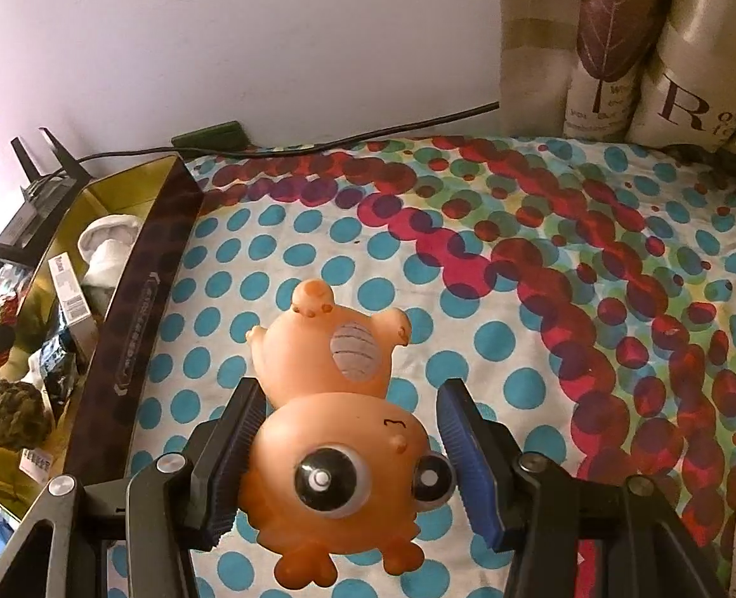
1. Which has the lower depth value, the spot at (594,339) or the spot at (110,2)?
the spot at (594,339)
2. Depth estimate for the spot at (674,419), please. Measure in inches.
approximately 6.3 in
3. How much further from the lens than the spot at (462,468) is the spot at (441,82) (inches)?
approximately 7.6 in
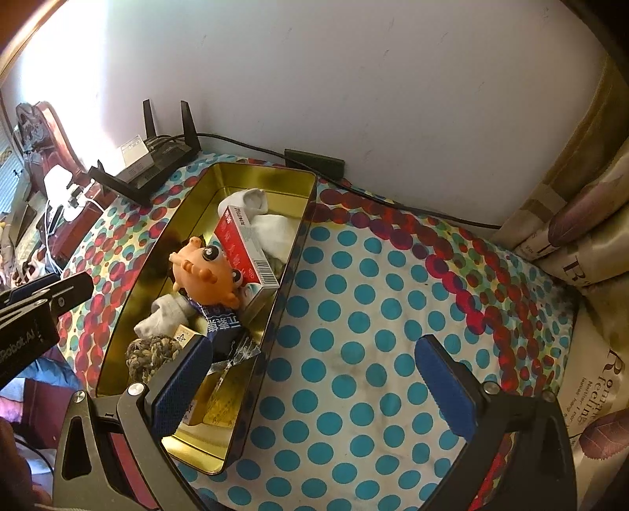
4. Which has the lower depth value, the spot at (454,265) or the spot at (209,303)?
the spot at (209,303)
5. Depth estimate for the spot at (394,286), please. Measure in inches.
approximately 10.6 in
6. How much further from the lens than the spot at (271,292) is the spot at (223,122) (inches)?
approximately 5.7 in
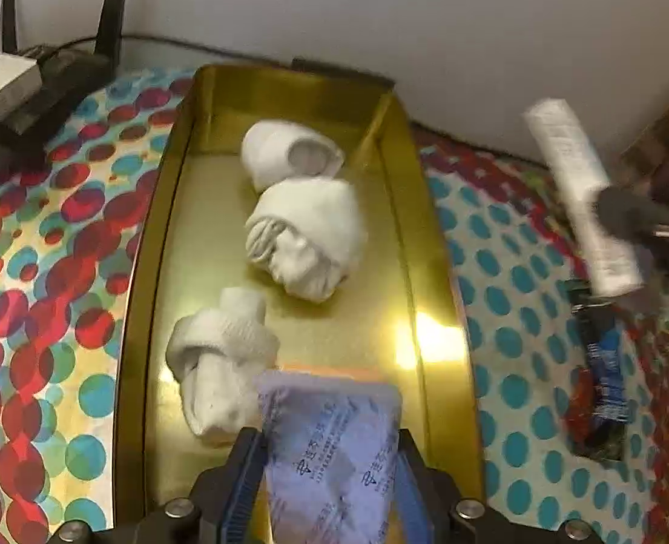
7. Which has the lower depth value, the spot at (554,478) or the spot at (238,388)?
the spot at (238,388)
8. Depth estimate for the spot at (505,486), please. Measure in inches.
approximately 7.4 in
9. How much further from the lens than the spot at (232,501) is the spot at (447,377) (inches)?
approximately 4.3 in
